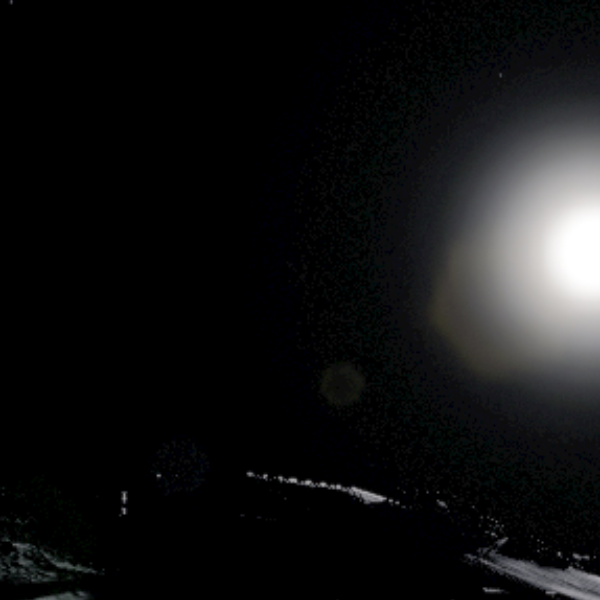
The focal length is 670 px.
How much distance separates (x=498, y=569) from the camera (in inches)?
622

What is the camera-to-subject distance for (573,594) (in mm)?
15490

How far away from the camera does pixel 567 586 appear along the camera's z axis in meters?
16.8

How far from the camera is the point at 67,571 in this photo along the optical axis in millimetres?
9121

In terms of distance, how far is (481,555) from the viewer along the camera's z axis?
17.4 meters

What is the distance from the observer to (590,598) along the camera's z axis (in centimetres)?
1570

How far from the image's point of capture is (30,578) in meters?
8.46

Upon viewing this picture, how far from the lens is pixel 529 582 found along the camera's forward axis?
50.2 feet
